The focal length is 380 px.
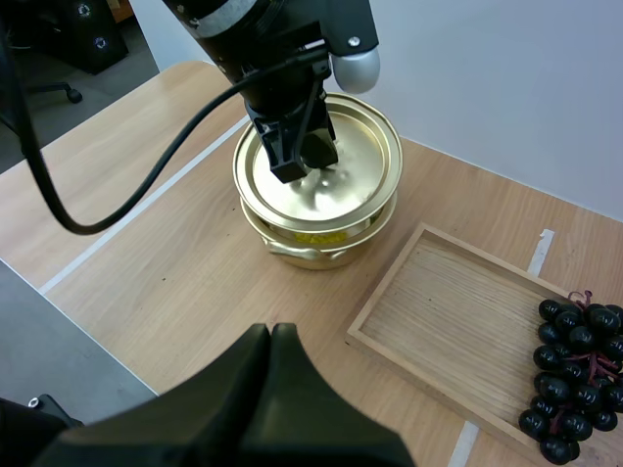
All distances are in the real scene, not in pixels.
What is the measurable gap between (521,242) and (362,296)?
7.84 inches

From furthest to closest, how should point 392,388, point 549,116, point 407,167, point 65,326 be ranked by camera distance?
point 65,326, point 407,167, point 549,116, point 392,388

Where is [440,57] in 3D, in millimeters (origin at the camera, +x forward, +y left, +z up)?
(435, -149, 204)

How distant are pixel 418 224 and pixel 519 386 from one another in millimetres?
200

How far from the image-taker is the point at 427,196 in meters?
0.48

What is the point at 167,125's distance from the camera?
1.939ft

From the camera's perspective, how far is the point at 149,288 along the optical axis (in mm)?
421

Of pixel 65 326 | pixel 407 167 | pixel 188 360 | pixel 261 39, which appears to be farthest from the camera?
pixel 65 326

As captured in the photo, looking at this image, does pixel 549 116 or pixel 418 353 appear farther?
pixel 549 116

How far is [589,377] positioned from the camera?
303 mm

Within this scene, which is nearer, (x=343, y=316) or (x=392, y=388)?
(x=392, y=388)

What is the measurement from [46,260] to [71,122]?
5.189 ft

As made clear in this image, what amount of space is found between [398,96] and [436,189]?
0.14 metres

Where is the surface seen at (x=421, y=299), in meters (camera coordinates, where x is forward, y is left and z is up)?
(0.388, -0.113, -0.068)

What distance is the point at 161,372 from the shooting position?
0.36 meters

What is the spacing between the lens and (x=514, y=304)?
1.242 ft

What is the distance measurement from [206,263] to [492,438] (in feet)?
1.09

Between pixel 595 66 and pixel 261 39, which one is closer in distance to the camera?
pixel 261 39

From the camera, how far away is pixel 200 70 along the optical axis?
68.0 centimetres

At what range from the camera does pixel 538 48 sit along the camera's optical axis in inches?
14.55

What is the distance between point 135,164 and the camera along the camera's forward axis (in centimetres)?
54.2

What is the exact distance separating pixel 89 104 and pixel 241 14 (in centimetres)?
193.0

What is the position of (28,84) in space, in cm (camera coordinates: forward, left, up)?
(191.8, 142.0, 74.9)
